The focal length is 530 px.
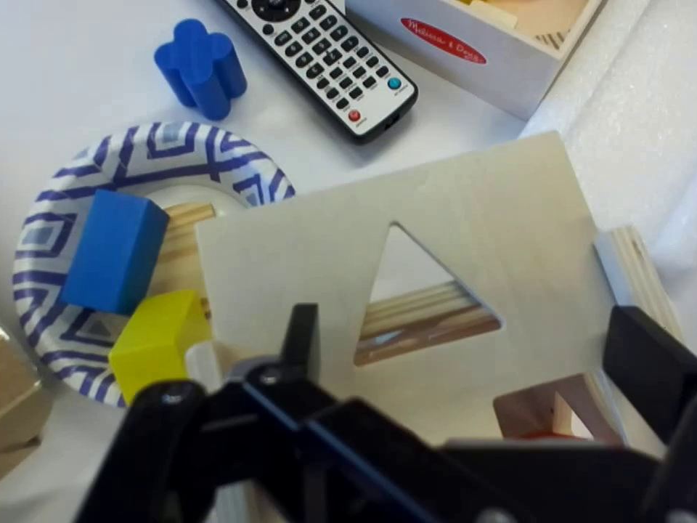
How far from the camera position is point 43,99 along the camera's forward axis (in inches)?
13.33

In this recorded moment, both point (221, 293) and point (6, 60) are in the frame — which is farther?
point (6, 60)

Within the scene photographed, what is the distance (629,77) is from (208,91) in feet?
0.810

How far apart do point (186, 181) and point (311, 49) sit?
108 millimetres

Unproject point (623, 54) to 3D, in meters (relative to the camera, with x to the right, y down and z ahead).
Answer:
(0.165, -0.124, 0.316)

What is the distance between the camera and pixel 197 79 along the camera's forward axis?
11.56 inches

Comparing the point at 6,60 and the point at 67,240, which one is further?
the point at 6,60

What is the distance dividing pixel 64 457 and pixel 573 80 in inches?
13.76

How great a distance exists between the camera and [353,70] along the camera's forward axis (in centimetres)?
31.3

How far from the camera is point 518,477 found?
88mm

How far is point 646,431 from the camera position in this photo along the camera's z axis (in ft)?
0.509

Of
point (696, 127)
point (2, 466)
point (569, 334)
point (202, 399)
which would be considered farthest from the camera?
point (696, 127)

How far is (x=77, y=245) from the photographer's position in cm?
28.5

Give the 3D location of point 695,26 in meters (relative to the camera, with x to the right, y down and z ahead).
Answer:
(0.213, -0.144, 0.324)

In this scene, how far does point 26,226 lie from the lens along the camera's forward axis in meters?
0.274

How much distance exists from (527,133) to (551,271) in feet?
0.551

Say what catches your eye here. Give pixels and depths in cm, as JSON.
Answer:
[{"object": "lid", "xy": [298, 248], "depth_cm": 16.3}]

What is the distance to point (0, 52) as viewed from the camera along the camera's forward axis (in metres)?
0.348
